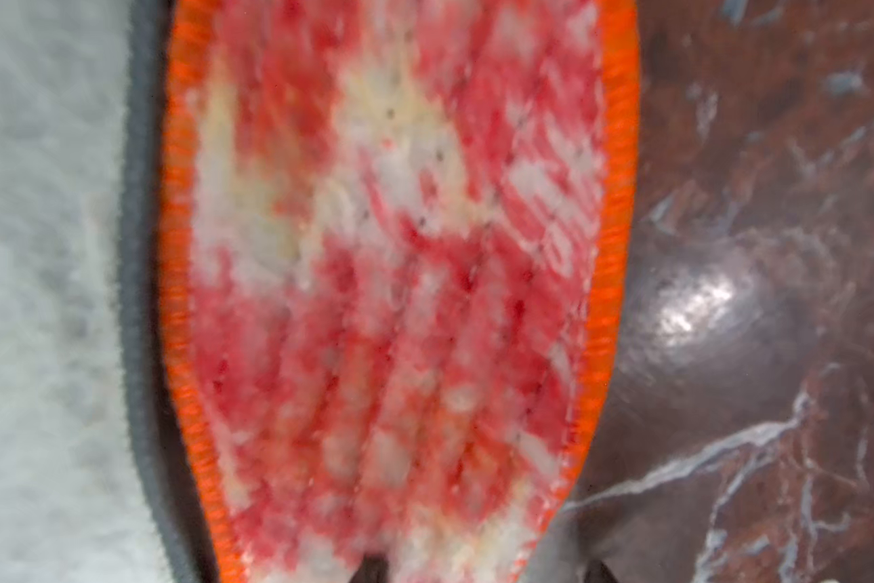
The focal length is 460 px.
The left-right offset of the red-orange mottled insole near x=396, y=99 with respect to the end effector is 1.1 centimetres to the left.
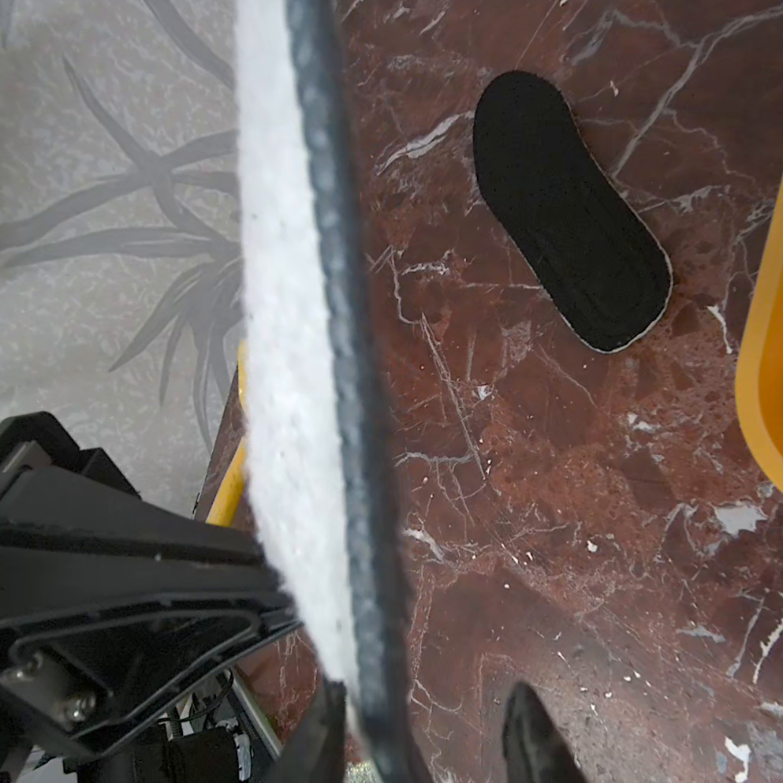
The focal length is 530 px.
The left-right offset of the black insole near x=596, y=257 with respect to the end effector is 10.6 centimetres to the right.
